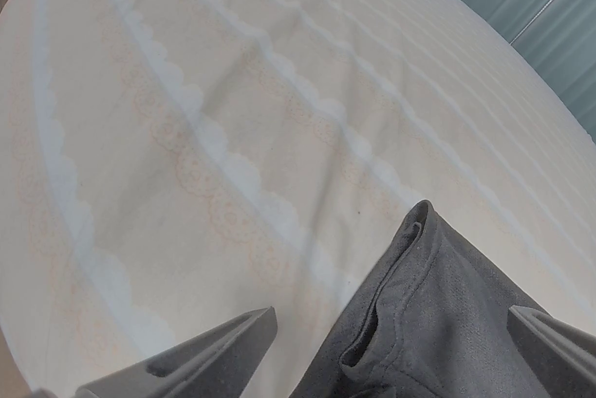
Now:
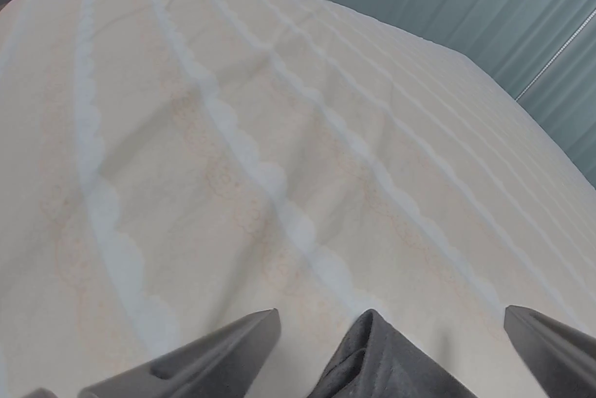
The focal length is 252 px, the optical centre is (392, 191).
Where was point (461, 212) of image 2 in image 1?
[469, 138]
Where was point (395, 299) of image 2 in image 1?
[430, 193]
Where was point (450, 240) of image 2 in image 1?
[462, 157]
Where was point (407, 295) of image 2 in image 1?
[437, 191]
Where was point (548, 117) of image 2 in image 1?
[543, 60]
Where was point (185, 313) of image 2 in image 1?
[296, 202]
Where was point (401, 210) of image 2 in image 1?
[425, 134]
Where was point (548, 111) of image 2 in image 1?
[543, 55]
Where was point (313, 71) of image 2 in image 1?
[338, 25]
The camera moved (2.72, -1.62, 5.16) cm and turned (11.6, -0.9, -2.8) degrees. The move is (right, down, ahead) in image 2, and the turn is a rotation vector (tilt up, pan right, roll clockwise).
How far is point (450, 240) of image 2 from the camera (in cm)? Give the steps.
In image 1: (462, 157)
Lens distortion: small
Corrected for the turn = (462, 157) rotated by (-11.6, 0.9, 2.8) degrees = (466, 212)
Shift in y = 212 − 240 = -28 px
Pixels from centre = 212 − 191 = 21 px
Depth = (focal length × move down − pixels from centre × move ahead) ÷ shift = (252 × (-1.62) − 21 × 5.16) ÷ (-28) = (-408.24 − 108.36) ÷ (-28) = -516.6 ÷ (-28) = 18.4 cm
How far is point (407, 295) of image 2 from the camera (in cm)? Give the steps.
In image 1: (437, 191)
Lens distortion: small
Corrected for the turn = (437, 191) rotated by (-11.6, 0.9, 2.8) degrees = (441, 245)
Shift in y = 245 − 295 = -50 px
Pixels from centre = 245 − 191 = 54 px
Depth = (focal length × move down − pixels from centre × move ahead) ÷ shift = (252 × (-1.62) − 54 × 5.16) ÷ (-50) = (-408.24 − 278.64) ÷ (-50) = -686.88 ÷ (-50) = 13.7 cm
